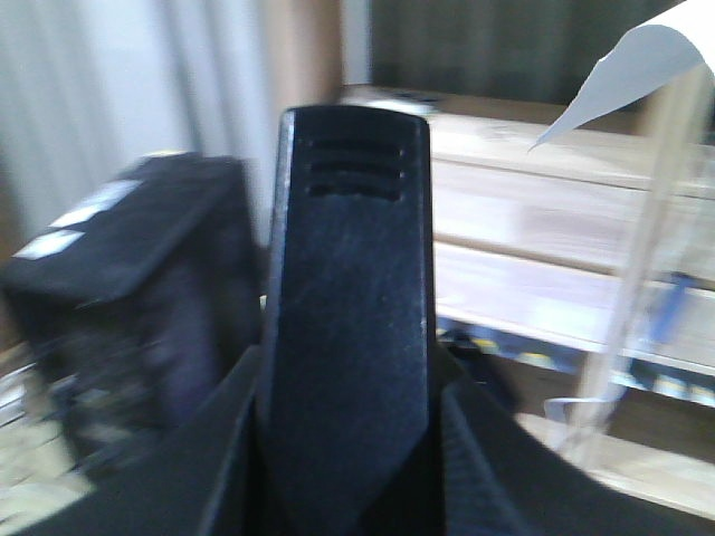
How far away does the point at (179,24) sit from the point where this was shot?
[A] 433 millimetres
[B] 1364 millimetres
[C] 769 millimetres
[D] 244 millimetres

B

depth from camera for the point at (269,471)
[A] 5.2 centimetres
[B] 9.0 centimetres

B

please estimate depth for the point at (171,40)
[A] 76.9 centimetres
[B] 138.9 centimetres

B

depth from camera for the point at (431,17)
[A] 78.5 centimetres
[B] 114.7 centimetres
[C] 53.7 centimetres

B

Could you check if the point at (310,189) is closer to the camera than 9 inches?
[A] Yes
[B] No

A

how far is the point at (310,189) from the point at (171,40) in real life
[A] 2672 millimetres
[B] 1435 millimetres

B

